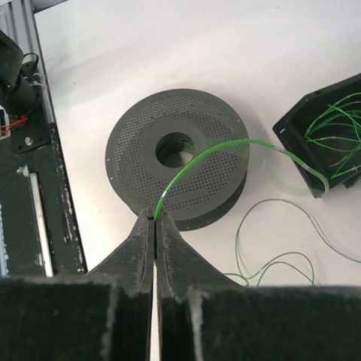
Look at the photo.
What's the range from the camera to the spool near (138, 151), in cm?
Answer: Measured from the camera, the spool near (138, 151) is 44.9 cm away.
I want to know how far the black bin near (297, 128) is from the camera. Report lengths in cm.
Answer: The black bin near (297, 128) lies at roughly 46.6 cm from the camera.
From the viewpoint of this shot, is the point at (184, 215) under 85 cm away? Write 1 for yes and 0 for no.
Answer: 1
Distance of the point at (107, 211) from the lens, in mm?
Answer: The point at (107, 211) has a depth from the camera of 492 mm.
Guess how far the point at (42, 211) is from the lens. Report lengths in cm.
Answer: From the lens, the point at (42, 211) is about 50.4 cm away.
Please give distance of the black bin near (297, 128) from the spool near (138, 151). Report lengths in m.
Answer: The segment joining the black bin near (297, 128) and the spool near (138, 151) has a length of 0.225 m.
